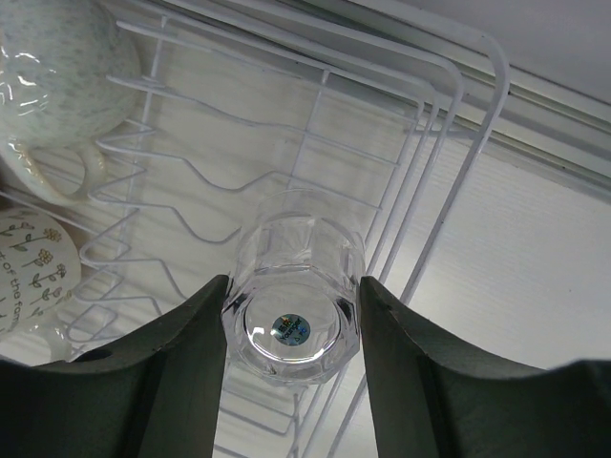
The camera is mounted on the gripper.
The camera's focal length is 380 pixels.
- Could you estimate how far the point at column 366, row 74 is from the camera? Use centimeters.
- 24.7 cm
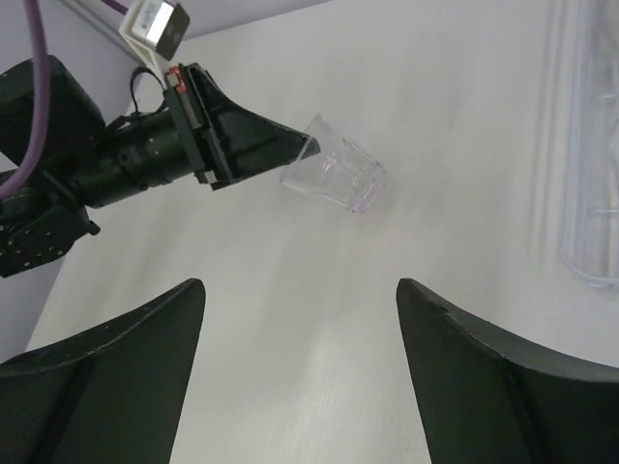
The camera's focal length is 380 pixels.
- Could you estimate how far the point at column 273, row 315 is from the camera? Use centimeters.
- 45.6 cm
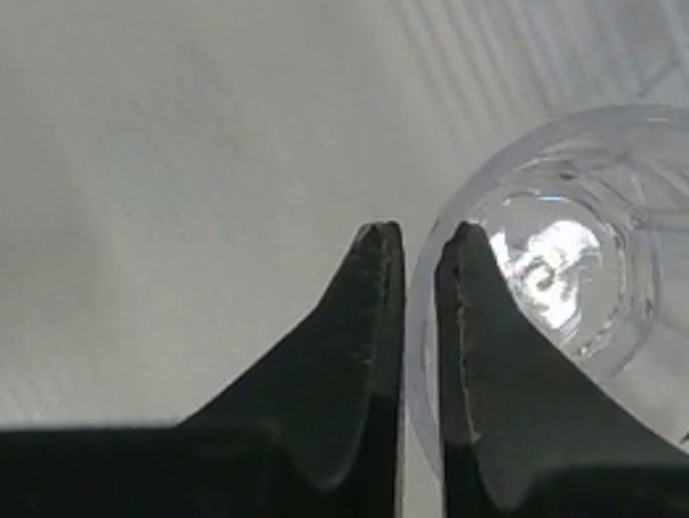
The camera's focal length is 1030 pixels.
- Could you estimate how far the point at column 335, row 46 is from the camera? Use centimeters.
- 32.1 cm
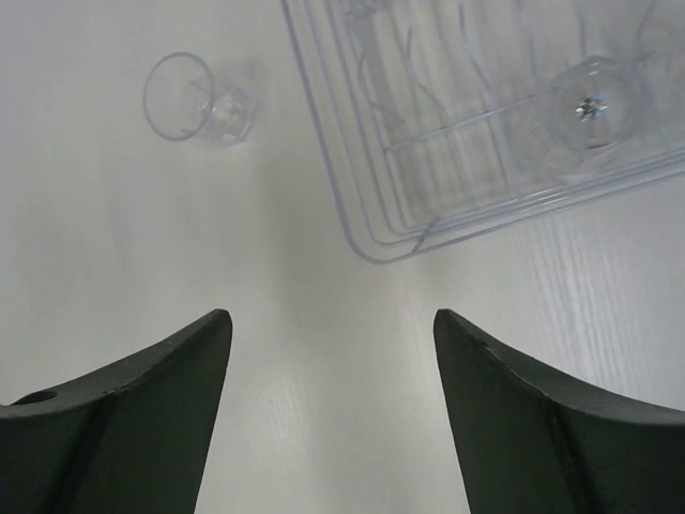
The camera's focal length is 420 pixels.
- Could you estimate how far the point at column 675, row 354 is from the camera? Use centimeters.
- 28.0 cm
